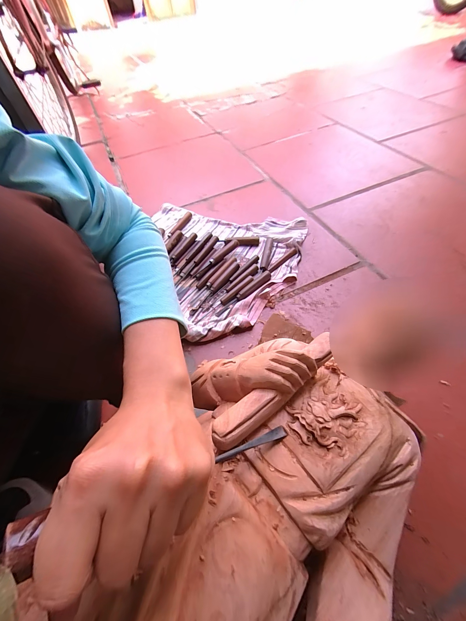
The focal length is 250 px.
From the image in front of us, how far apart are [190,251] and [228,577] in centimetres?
67.2

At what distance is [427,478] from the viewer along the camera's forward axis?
1.285 feet

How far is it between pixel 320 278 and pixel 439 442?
405 mm

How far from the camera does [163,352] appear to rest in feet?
0.63

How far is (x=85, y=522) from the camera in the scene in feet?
0.34

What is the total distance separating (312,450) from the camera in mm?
204

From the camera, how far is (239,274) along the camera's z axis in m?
0.66

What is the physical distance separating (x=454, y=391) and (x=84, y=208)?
641 millimetres

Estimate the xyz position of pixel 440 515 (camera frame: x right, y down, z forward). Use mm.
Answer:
(304, 302, 365)

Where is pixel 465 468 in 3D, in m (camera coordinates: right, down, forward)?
(0.372, 0.253, 0.398)

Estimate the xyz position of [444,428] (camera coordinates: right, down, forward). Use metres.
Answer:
(0.365, 0.203, 0.428)

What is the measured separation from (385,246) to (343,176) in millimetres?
414

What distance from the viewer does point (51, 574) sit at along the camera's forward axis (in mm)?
96

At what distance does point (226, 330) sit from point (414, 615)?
0.48 m

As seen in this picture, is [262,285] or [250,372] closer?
[250,372]

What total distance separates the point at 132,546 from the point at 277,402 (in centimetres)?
13.6

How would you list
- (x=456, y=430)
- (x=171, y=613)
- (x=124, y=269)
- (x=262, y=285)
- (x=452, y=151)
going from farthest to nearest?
(x=452, y=151) → (x=262, y=285) → (x=456, y=430) → (x=124, y=269) → (x=171, y=613)

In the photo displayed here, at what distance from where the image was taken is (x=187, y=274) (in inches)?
26.33

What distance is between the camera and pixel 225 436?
0.19 meters

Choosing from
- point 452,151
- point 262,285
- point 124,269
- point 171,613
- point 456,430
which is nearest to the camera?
point 171,613

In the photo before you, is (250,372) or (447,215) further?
(447,215)

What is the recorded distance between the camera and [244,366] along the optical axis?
0.23m

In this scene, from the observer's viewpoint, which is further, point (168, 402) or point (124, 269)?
point (124, 269)
